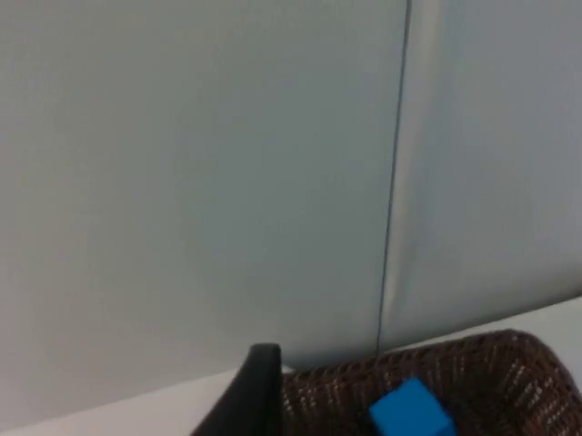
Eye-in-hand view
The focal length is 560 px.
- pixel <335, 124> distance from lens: 15 inches
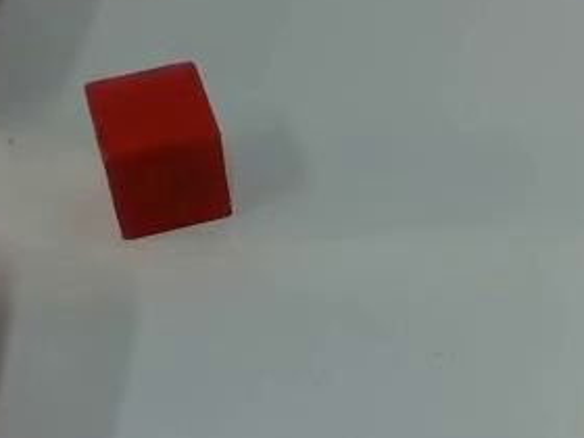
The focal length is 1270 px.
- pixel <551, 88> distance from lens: 24 inches
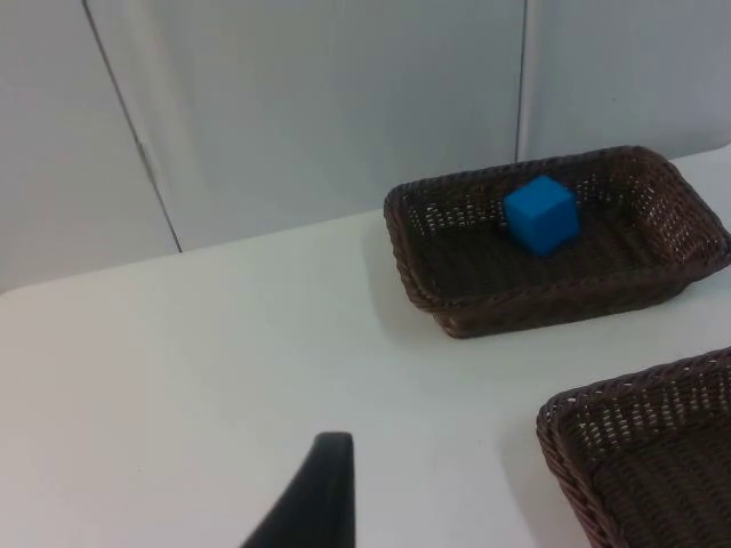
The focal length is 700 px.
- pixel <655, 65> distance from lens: 30 inches
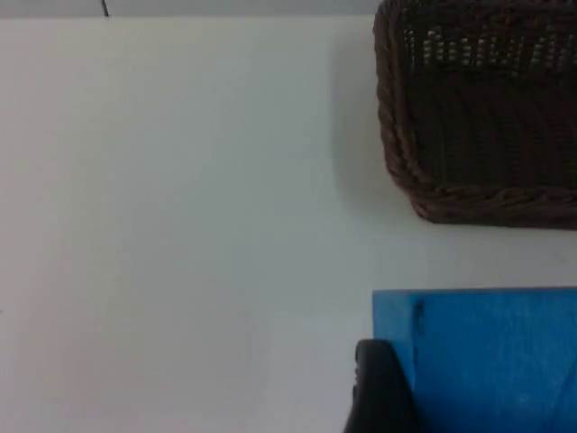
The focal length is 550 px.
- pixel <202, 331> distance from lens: 14 inches
